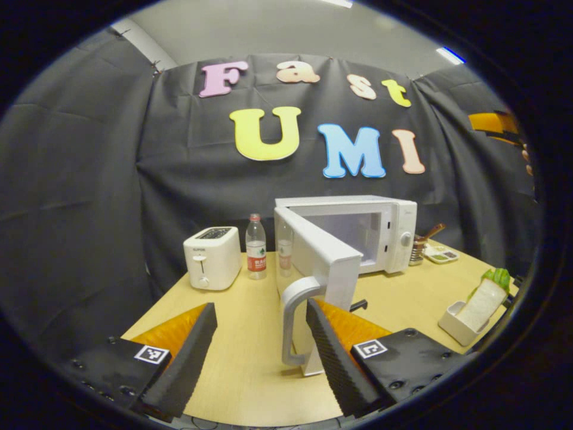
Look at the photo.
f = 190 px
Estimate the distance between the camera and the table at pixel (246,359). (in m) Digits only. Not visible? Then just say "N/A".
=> 0.25
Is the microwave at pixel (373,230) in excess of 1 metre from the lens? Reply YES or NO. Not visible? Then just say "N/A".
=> NO
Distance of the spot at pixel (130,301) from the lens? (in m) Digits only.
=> 0.54
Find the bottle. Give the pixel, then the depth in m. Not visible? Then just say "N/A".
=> (256,248), 0.60 metres
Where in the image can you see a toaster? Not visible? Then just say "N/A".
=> (212,257)
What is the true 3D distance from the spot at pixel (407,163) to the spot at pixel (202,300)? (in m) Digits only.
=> 1.23
